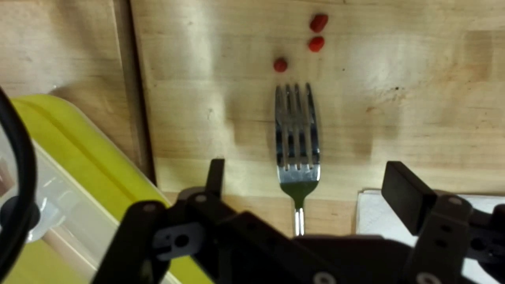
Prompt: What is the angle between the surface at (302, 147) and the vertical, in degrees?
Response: 79

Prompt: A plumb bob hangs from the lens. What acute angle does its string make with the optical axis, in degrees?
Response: 22

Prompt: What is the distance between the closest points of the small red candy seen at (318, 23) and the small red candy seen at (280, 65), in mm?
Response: 22

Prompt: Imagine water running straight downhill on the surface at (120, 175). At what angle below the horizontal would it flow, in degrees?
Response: 89

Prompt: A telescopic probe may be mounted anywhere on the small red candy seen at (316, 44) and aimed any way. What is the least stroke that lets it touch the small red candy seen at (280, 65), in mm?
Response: 14

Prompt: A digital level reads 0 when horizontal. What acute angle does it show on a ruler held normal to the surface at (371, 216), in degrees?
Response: 89

